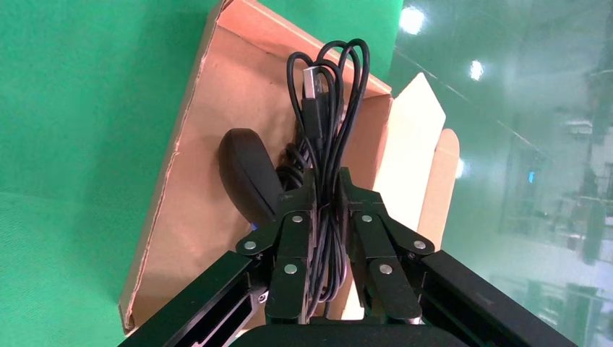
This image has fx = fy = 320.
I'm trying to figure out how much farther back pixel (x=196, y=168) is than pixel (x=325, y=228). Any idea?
Looks like 119 millimeters.
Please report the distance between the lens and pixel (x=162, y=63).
About 244 millimeters.
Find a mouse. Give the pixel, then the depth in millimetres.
(x=247, y=173), 245 millimeters
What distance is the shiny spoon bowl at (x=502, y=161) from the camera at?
This image doesn't seem to have a shiny spoon bowl in it.
